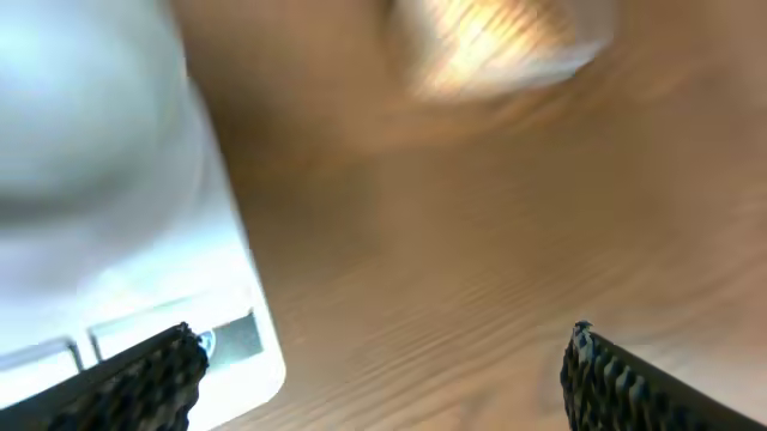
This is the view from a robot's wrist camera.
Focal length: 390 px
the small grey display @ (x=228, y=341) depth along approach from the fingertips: 2.7 inches
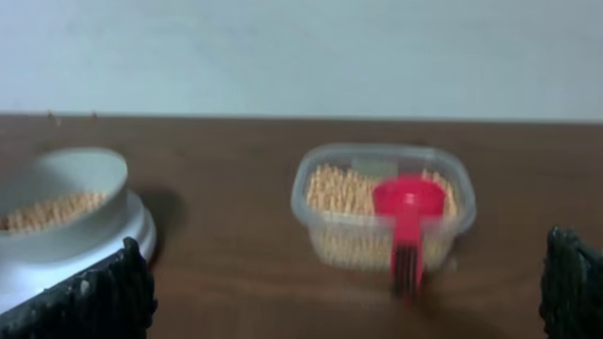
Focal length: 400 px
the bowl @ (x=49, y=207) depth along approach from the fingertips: 9.1 inches
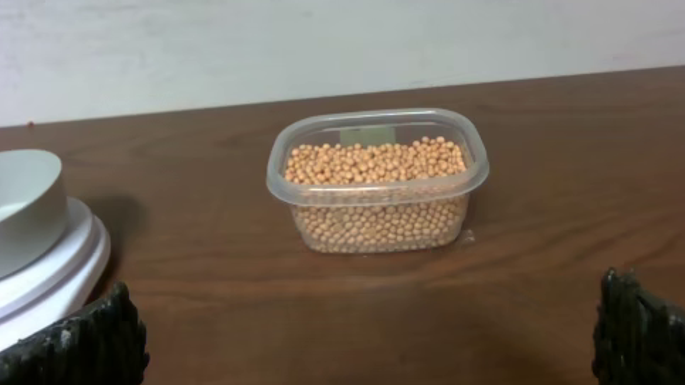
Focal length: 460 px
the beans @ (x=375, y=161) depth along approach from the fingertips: 10.2 inches
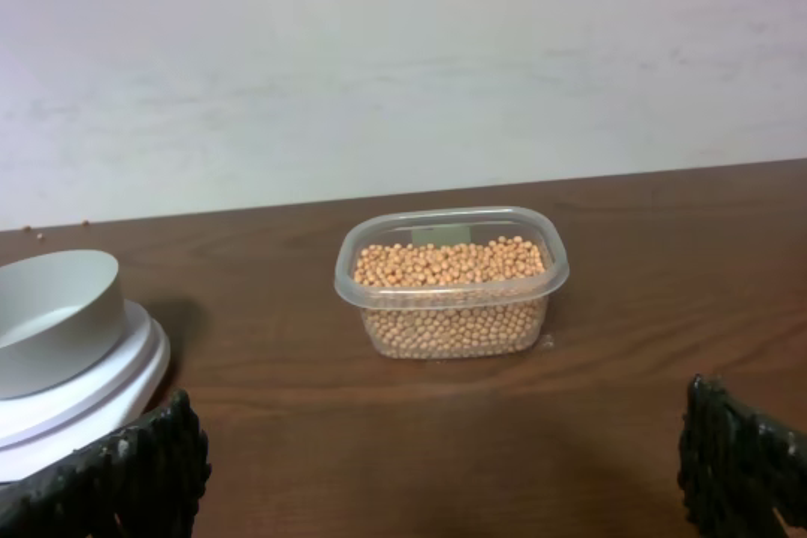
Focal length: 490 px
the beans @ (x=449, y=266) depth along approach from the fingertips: 9.9 inches
